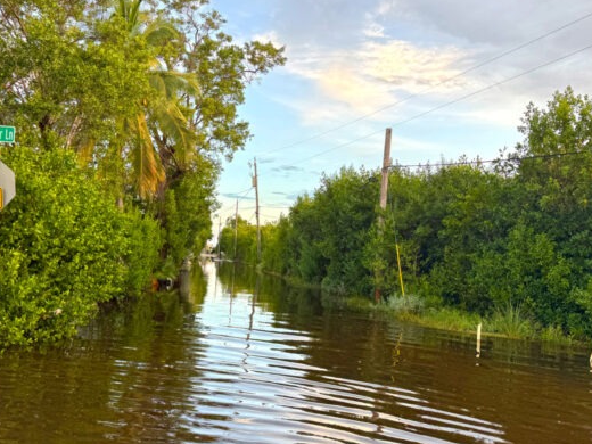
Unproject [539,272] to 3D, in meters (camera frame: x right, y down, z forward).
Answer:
(7.26, 1.52, 16.71)

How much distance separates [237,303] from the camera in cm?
2216

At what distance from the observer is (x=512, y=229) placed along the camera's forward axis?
17.7 metres

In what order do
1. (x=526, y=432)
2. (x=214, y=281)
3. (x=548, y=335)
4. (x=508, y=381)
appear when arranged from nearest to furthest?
(x=526, y=432) < (x=508, y=381) < (x=548, y=335) < (x=214, y=281)

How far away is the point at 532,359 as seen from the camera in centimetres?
1211

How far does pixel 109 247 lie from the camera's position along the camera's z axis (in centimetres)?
1184

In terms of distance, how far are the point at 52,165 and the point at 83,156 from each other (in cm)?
707

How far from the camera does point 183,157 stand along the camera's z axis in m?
24.8

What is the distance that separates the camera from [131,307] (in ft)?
59.7

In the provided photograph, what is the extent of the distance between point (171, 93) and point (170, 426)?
18.7 metres

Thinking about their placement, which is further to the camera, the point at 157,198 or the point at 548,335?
the point at 157,198

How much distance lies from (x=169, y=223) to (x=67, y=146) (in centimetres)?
1651

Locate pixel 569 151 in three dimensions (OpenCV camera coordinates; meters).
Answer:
(8.43, -2.15, 17.31)

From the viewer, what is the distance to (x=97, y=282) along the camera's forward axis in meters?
11.0

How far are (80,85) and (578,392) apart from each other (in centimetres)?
1207

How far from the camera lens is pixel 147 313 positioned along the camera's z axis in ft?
54.7

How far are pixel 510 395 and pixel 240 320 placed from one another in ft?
30.4

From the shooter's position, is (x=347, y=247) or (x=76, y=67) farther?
(x=347, y=247)

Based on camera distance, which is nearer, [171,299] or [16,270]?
[16,270]

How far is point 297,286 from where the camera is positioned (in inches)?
1517

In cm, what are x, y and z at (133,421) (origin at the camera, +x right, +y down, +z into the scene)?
(-168, 207, 584)

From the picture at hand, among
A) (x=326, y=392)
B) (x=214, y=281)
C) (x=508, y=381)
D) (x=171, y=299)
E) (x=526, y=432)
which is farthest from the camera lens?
(x=214, y=281)

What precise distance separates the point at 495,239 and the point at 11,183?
48.7ft
